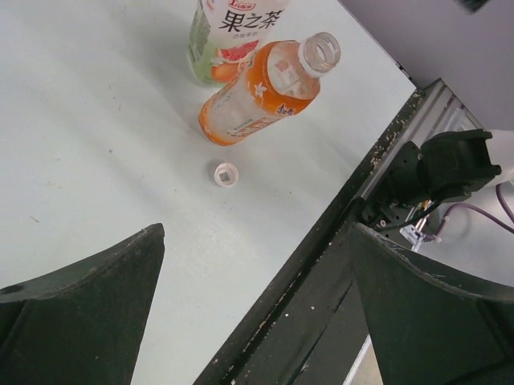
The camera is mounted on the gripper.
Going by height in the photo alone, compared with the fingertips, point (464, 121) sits higher.
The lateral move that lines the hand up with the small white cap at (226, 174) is 1.6 inches left.
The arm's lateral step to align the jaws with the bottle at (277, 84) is 0.7 inches right.
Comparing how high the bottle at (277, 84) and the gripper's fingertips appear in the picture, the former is higher.
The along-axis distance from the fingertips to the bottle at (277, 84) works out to 6.4 inches.
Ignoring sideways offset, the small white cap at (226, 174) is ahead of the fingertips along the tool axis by 7.9 inches.
